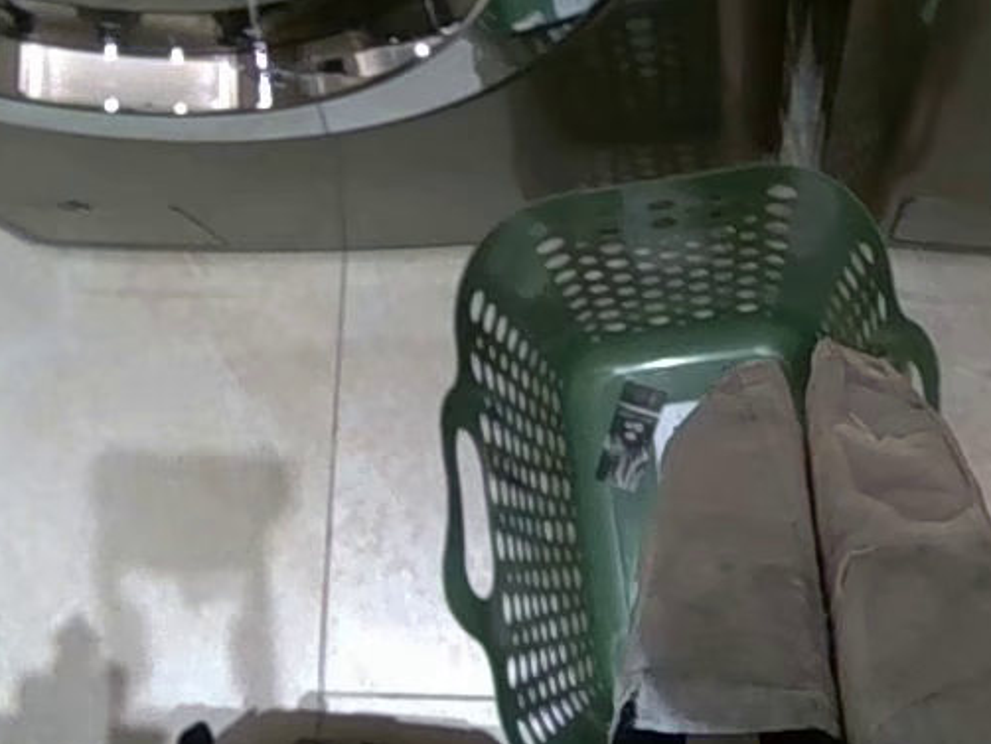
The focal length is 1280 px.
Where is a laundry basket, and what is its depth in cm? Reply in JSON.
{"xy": [609, 381], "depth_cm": 109.9}
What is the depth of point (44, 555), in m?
1.11
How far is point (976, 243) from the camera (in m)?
1.06
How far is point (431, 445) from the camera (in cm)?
110.5
